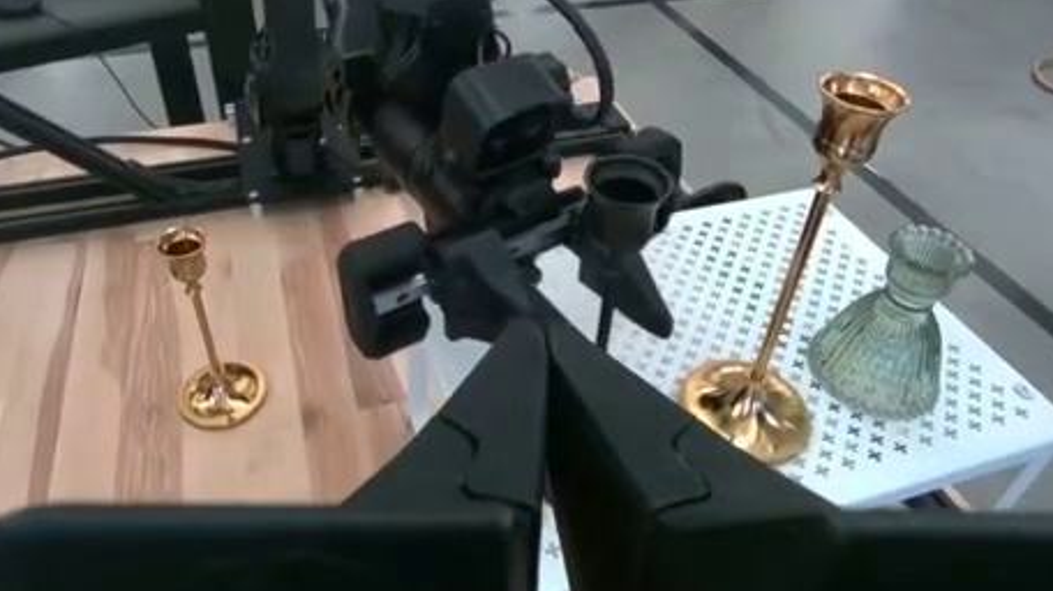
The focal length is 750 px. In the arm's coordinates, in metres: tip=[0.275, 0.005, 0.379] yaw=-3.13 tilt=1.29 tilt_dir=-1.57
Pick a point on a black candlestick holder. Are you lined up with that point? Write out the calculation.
Black candlestick holder: pixel (622, 202)
Spot straight below the gripper: below the image
Offset right in the image: about 0.064 m
Offset up in the image: about 0.221 m
Image right, in the arm's axes = (cos(yaw), sin(yaw)) = (cos(-3.13), sin(-3.13)) = (-1.000, -0.012)
Image up, in the arm's axes = (-sin(yaw), cos(yaw)) = (0.012, -1.000)
Move = offset right * image right + offset up * image up = 0.064 * (-1.000, -0.012) + 0.221 * (0.012, -1.000) = (-0.061, -0.222) m
Target = tip + move = (0.275, 0.005) + (-0.061, -0.222) = (0.214, -0.217) m
Distance to move = sqrt((-0.061)^2 + (-0.222)^2) = 0.230 m
Lined up (within 0.02 m)? 0.230 >= 0.02, so no
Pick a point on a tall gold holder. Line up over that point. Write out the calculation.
Tall gold holder: pixel (747, 412)
Spot straight below the gripper: below the image
Offset right in the image: about 0.133 m
Offset up in the image: about 0.171 m
Image right, in the arm's axes = (cos(yaw), sin(yaw)) = (cos(-3.13), sin(-3.13)) = (-1.000, -0.012)
Image up, in the arm's axes = (-sin(yaw), cos(yaw)) = (0.012, -1.000)
Move = offset right * image right + offset up * image up = 0.133 * (-1.000, -0.012) + 0.171 * (0.012, -1.000) = (-0.131, -0.173) m
Target = tip + move = (0.275, 0.005) + (-0.131, -0.173) = (0.144, -0.168) m
Distance to move = sqrt((-0.131)^2 + (-0.173)^2) = 0.217 m
Lined up before moving (within 0.02 m)? 0.217 >= 0.02, so no
